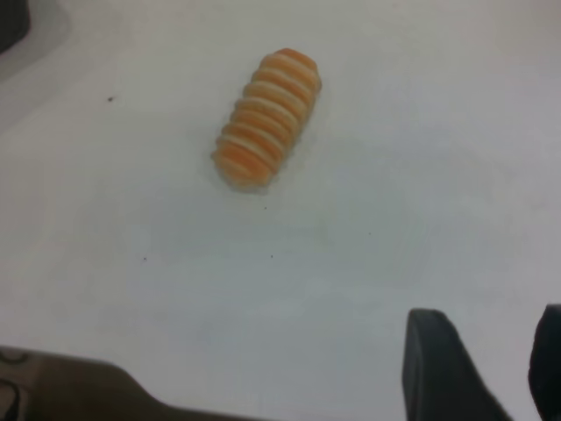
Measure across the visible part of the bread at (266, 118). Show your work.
Actual size ~ 6.3 cm
Edge pixels: (236, 103), (299, 136)
Size in pixels = sqrt((299 - 236)**2 + (136 - 103)**2) = 71 px
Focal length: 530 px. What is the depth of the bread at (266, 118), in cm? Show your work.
Depth = focal length * actual size / size in pixels = 530 * 6.3 / 71 = 47.0 cm
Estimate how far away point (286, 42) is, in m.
0.550
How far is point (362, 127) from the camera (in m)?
0.505
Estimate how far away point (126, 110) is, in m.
0.511
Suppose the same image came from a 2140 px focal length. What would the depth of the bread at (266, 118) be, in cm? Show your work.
Depth = focal length * actual size / size in pixels = 2140 * 6.3 / 71 = 189.9 cm
